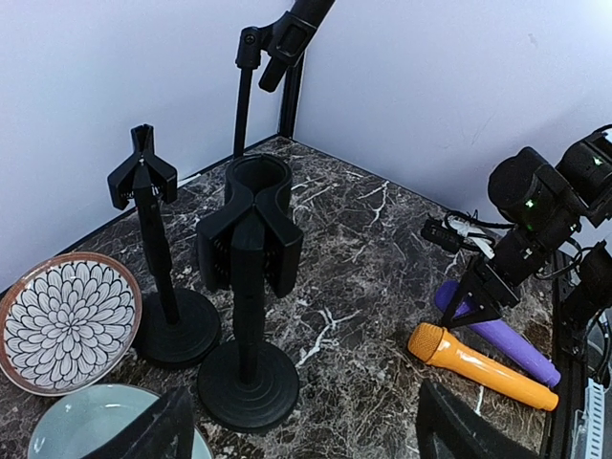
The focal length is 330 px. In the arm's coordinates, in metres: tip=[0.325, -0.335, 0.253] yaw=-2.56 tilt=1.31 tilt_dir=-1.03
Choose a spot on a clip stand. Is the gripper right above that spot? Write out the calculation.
Clip stand: at (179, 330)
Spot straight below the gripper: below the picture
Gap right in the picture ≈ -0.111 m
Gap up in the picture ≈ 0.159 m
Picture right, in the arm's axes = (cos(yaw), sin(yaw)) = (cos(-2.56), sin(-2.56)) = (-0.836, -0.549)
Picture up, in the arm's axes = (-sin(yaw), cos(yaw)) = (0.549, -0.836)
Move = gap right · picture right + gap up · picture up = -0.111 · (-0.836, -0.549) + 0.159 · (0.549, -0.836) = (0.180, -0.072) m
New position = tip + move = (0.325, -0.335) + (0.180, -0.072) = (0.505, -0.407) m
Distance to move = √(0.180² + (-0.072)²) = 0.194 m
Lined up (within 0.02 m)? 0.194 ≥ 0.02, so no
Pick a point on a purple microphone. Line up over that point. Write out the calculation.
Purple microphone: at (495, 332)
Spot straight below the gripper: below the picture
Gap right in the picture ≈ 0.280 m
Gap up in the picture ≈ 0.160 m
Picture right, in the arm's axes = (cos(yaw), sin(yaw)) = (cos(-2.56), sin(-2.56)) = (-0.836, -0.549)
Picture up, in the arm's axes = (-sin(yaw), cos(yaw)) = (0.549, -0.836)
Move = gap right · picture right + gap up · picture up = 0.280 · (-0.836, -0.549) + 0.160 · (0.549, -0.836) = (-0.146, -0.287) m
New position = tip + move = (0.325, -0.335) + (-0.146, -0.287) = (0.179, -0.622) m
Distance to move = √((-0.146)² + (-0.287)²) = 0.322 m
Lined up to begin with (within 0.02 m)? 0.322 ≥ 0.02, so no
